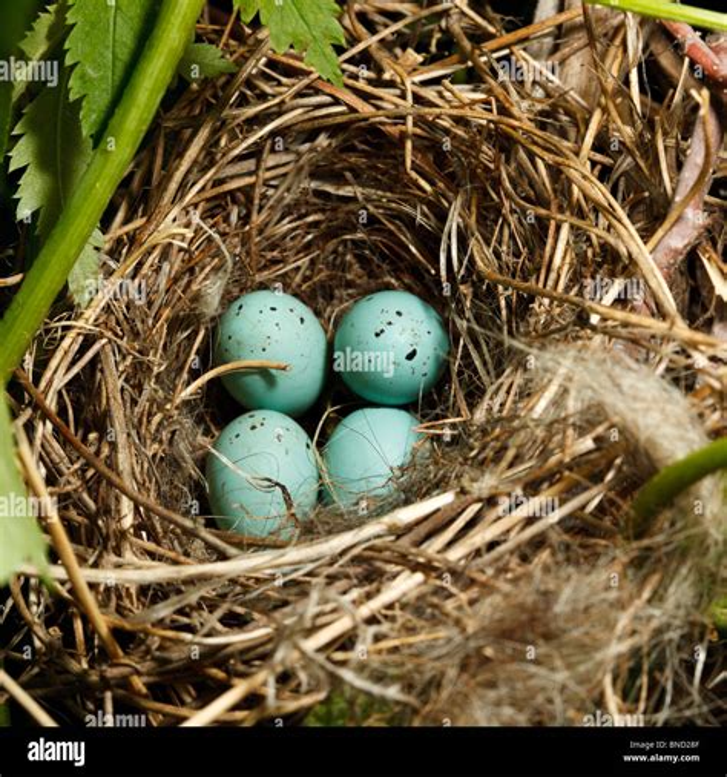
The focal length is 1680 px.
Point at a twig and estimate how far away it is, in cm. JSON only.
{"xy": [117, 478], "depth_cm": 24.0}
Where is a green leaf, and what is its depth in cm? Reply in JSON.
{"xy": [55, 172], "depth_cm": 25.6}
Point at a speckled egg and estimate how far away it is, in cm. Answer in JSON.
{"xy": [261, 475], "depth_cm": 26.6}
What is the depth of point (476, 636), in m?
0.212
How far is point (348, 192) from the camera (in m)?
0.289
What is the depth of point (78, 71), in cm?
24.4
